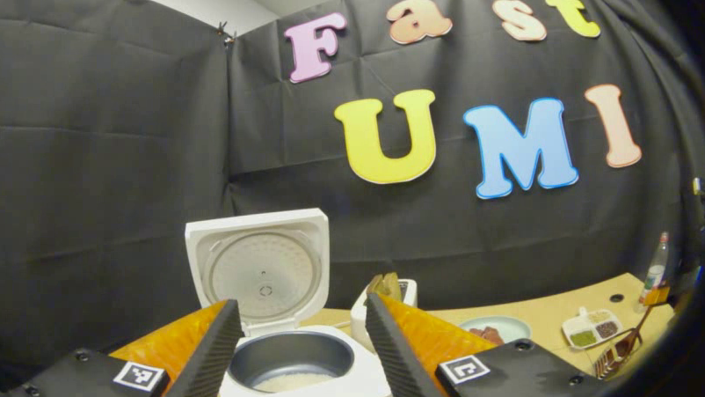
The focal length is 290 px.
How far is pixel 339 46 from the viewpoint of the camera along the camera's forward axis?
99.5cm

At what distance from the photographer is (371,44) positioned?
3.092 feet

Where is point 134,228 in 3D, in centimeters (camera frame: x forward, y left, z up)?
(72.6, 71.3, -13.2)

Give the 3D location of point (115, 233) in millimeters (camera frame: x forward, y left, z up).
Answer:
(655, 741, -150)

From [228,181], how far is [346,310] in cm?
80.4

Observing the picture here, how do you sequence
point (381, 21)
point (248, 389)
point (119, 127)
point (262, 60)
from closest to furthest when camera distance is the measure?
1. point (248, 389)
2. point (119, 127)
3. point (381, 21)
4. point (262, 60)

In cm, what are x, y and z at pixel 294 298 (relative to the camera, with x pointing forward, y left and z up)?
(53.0, 11.0, -23.4)

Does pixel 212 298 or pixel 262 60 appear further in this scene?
pixel 262 60

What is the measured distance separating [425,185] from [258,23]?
259.4 centimetres

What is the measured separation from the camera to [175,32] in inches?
34.77

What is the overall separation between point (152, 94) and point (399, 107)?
0.936m

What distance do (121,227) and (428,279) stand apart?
1.041 meters

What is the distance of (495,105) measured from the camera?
0.798m

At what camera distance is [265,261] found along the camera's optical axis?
0.485 m

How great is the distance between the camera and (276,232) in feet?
1.565

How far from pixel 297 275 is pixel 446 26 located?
1.042m

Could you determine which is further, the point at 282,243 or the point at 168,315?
the point at 168,315

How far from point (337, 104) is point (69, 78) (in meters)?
0.993

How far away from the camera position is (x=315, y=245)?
517 millimetres

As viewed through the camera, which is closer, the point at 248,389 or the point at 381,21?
the point at 248,389

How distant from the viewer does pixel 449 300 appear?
87.1 cm

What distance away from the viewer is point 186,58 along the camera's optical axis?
0.961 meters

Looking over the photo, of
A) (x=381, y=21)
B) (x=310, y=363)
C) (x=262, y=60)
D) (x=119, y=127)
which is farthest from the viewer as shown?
(x=262, y=60)
